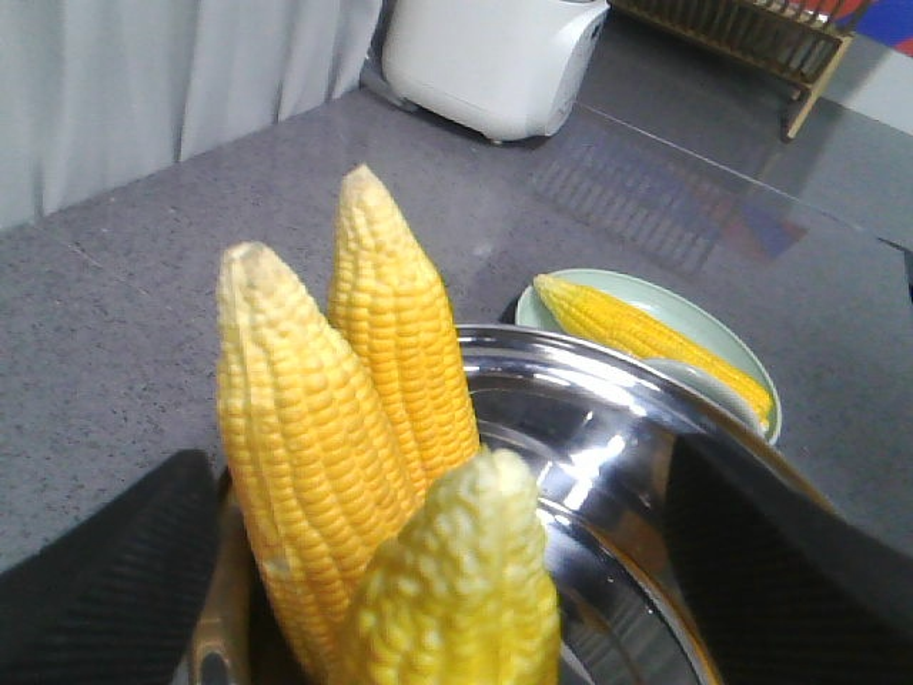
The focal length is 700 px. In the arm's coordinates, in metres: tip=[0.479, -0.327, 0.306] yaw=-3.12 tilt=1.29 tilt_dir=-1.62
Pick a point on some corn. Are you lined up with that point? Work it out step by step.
Corn: at (324, 488)
Where the gripper would land if it went straight down: (437, 495)
Error right in the image ≈ -0.015 m
Error up in the image ≈ 0.039 m
Image right, in the arm's axes = (cos(yaw), sin(yaw)) = (cos(-3.12), sin(-3.12)) = (-1.000, -0.022)
Image up, in the arm's axes = (-sin(yaw), cos(yaw)) = (0.022, -1.000)
Move = error right × image right + error up × image up = -0.015 × (-1.000, -0.022) + 0.039 × (0.022, -1.000) = (0.016, -0.039) m
New position = tip + move = (0.479, -0.327) + (0.016, -0.039) = (0.495, -0.366) m
Length of the move = √(0.016² + (-0.039)²) = 0.042 m
Lined up (within 0.02 m)? 0.042 ≥ 0.02, so no
